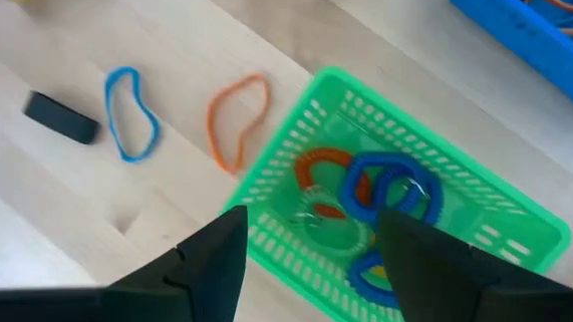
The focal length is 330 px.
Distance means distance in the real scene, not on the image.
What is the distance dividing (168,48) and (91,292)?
0.796ft

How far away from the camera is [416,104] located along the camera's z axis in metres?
0.221

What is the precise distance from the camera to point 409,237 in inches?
3.30

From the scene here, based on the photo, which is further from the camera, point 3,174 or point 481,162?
point 3,174

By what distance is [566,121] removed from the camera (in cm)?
20.8

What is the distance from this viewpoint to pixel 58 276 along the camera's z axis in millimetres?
268

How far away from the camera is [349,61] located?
0.226 meters

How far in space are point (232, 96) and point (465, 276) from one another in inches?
8.02

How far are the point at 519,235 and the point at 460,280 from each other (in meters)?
0.150

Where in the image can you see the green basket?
(458, 215)

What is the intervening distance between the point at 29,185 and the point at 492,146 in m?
0.356

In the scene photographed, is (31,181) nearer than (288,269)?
No

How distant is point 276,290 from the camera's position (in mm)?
241

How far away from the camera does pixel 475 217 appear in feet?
0.704

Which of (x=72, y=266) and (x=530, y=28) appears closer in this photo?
(x=530, y=28)

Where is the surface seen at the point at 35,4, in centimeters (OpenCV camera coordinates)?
(-20.1, -12.5, 26.0)

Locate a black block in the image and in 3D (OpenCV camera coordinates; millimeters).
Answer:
(61,116), at (-171, -34, 246)

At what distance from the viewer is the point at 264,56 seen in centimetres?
23.5

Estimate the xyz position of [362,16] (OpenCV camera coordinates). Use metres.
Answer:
(0.052, -0.099, 0.224)
